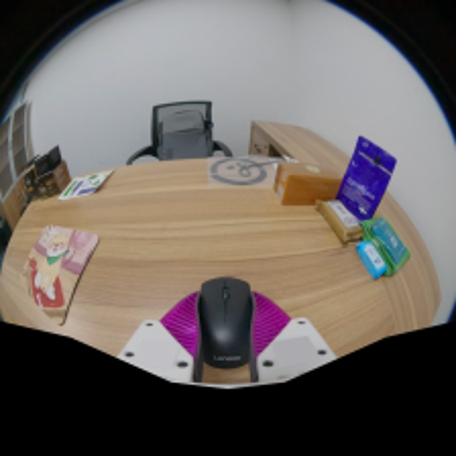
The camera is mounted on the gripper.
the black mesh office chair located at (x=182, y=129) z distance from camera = 95.5 cm
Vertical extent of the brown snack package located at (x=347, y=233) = 3.2 cm
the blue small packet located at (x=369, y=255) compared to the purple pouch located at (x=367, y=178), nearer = the blue small packet
